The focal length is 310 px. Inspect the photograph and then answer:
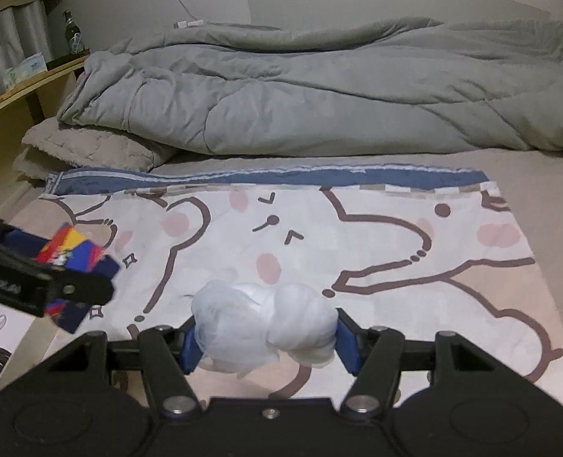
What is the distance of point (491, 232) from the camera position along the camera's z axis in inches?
13.77

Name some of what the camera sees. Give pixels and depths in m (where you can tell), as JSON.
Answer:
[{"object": "tray", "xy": [21, 335]}, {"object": "beige pillow", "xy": [87, 148], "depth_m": 0.618}, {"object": "crumpled white tissue wad", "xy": [265, 326], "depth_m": 0.118}, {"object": "wooden headboard shelf", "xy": [15, 89]}, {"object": "grey duvet", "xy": [329, 93], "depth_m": 0.600}]

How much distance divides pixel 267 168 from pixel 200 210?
0.610ft

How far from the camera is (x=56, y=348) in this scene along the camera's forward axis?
310mm

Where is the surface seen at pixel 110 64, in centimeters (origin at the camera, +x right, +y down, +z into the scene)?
(-42.3, -41.6, 62.0)

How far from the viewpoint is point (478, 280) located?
1.001 ft

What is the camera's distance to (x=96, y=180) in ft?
1.976

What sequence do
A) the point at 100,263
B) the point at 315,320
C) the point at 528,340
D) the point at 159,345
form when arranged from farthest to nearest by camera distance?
the point at 528,340
the point at 100,263
the point at 315,320
the point at 159,345

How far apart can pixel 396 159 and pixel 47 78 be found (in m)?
1.046

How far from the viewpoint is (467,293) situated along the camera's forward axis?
0.971 feet

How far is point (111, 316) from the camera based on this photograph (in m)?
0.347

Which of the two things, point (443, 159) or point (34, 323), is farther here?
point (443, 159)

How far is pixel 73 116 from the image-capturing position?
0.592 m

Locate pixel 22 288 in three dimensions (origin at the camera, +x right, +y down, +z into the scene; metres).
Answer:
(-0.122, 0.027, 0.108)

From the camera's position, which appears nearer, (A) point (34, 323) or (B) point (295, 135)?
(A) point (34, 323)

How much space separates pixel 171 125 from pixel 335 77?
36.8cm

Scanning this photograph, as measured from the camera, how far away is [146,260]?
0.419m

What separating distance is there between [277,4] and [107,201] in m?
0.866
